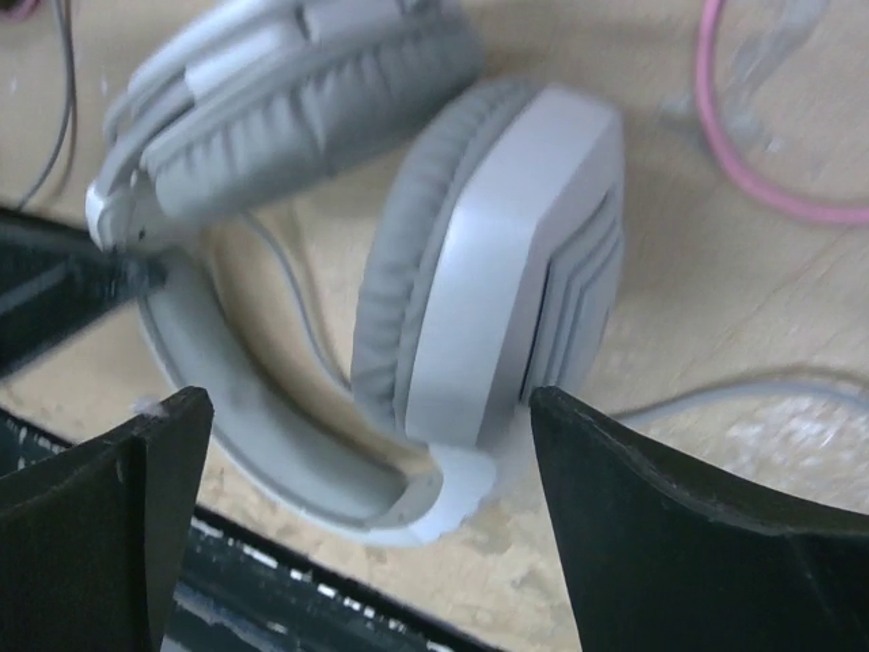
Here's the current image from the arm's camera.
- Follow the gripper's pointing line: does it get within 2.6 cm of the grey-white headphones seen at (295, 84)?
A: No
B: Yes
- A
- Tell me the along-axis distance from the gripper's tips to the grey-white headphones.
A: 5 cm
B: 8 cm
- A
